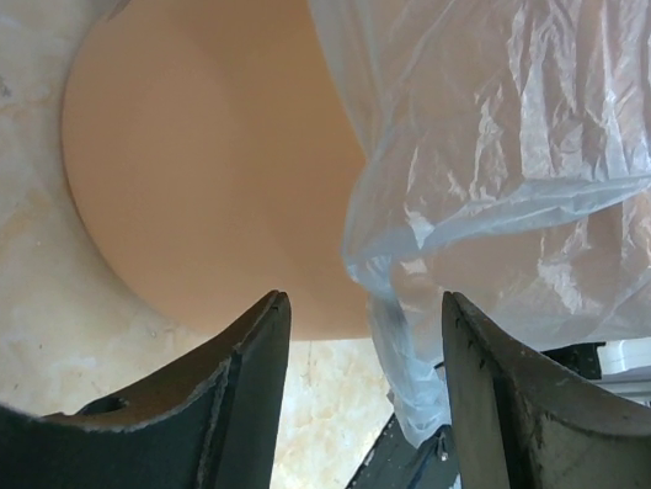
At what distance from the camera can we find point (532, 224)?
149mm

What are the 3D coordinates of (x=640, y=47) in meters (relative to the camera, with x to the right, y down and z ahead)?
(0.084, -0.053, 0.135)

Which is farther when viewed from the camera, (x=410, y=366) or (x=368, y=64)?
(x=410, y=366)

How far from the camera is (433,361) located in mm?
176

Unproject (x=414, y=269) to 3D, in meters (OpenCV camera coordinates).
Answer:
(0.027, 0.007, 0.158)

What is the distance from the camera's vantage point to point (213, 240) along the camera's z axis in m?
0.218

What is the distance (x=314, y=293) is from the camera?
21.3cm

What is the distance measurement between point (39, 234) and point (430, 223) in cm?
18.7

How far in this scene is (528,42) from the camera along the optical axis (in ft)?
0.444

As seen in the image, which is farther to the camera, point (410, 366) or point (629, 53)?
point (410, 366)

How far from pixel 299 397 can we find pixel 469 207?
261 millimetres

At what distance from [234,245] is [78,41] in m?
0.155

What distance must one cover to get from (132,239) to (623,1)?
20.8 centimetres

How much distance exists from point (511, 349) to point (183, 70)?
156 millimetres

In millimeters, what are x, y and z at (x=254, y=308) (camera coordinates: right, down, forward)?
(-17, 16, 133)

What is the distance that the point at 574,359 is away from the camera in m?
0.499

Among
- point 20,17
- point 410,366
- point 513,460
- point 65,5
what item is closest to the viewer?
point 513,460

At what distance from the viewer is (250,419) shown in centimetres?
10.1

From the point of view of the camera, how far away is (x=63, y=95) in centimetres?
26.9

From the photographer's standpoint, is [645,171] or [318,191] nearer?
[645,171]

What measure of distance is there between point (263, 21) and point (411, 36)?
0.060m

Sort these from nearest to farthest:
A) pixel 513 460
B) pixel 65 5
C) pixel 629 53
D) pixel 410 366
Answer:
pixel 513 460 → pixel 629 53 → pixel 410 366 → pixel 65 5

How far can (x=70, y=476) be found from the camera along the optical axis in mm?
48
